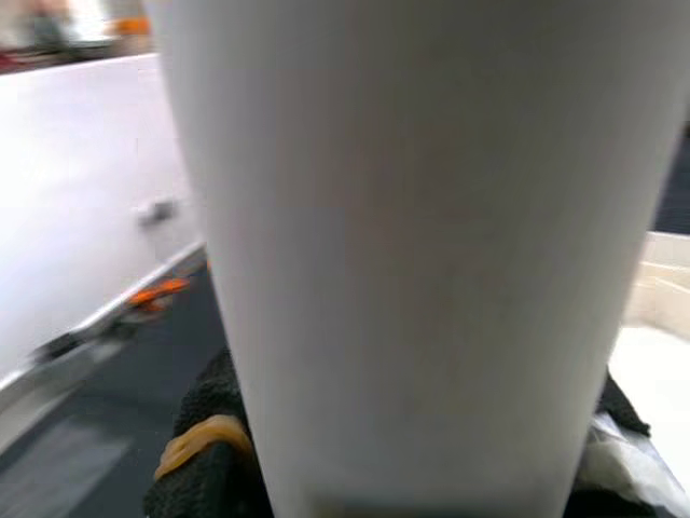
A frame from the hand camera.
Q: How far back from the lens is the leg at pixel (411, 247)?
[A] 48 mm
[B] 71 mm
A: [A]
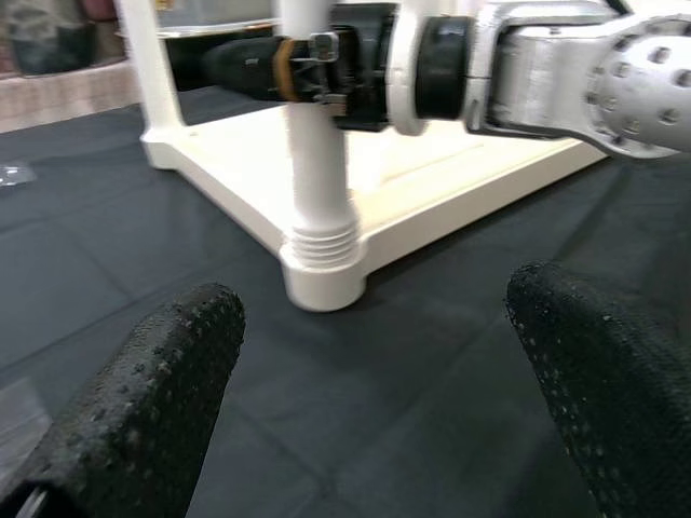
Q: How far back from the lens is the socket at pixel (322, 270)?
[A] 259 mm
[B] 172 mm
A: [A]
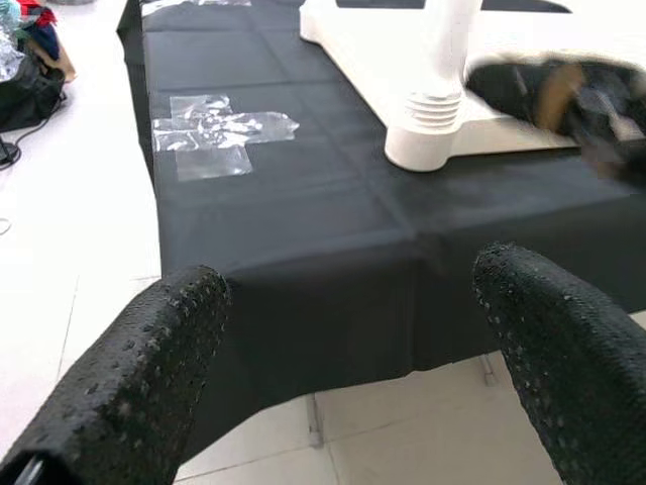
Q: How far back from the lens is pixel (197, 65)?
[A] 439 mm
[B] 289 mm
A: [A]
